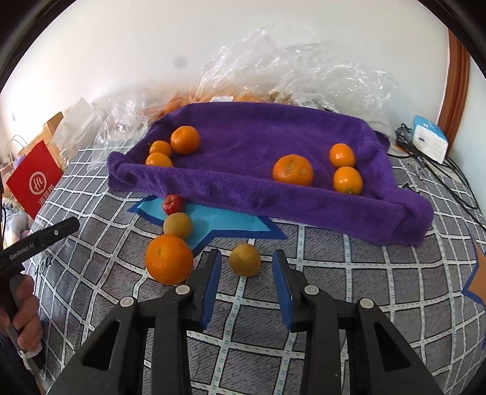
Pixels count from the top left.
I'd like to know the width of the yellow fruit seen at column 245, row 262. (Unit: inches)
0.9
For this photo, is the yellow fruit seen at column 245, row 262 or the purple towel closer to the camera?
yellow fruit
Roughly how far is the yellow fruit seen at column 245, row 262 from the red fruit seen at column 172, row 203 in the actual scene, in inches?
3.6
